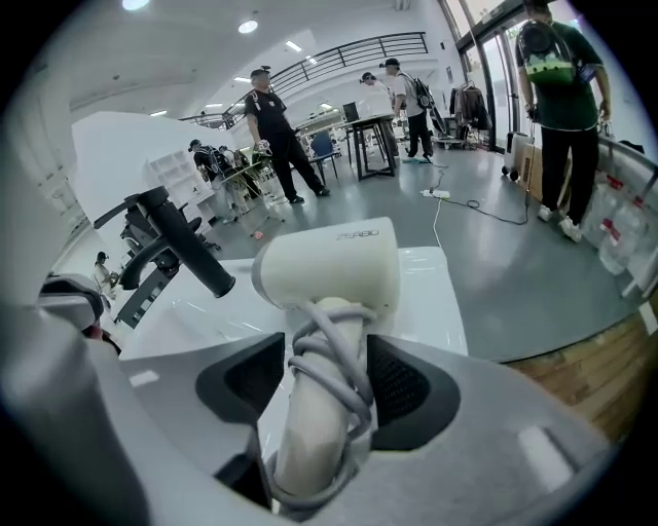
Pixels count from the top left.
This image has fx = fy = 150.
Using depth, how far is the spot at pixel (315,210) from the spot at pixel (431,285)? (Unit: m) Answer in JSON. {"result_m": 1.60}
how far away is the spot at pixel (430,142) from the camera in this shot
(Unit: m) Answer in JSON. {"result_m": 1.74}
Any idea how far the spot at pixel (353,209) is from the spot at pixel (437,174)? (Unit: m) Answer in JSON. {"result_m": 1.23}
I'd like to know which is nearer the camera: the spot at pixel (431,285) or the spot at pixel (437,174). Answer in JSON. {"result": "spot at pixel (431,285)"}
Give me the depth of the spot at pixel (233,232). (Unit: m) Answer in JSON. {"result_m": 2.00}
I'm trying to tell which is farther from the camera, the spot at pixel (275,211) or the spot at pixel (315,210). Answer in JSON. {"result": "spot at pixel (275,211)"}
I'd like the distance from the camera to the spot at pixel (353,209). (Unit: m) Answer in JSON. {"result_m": 1.36}
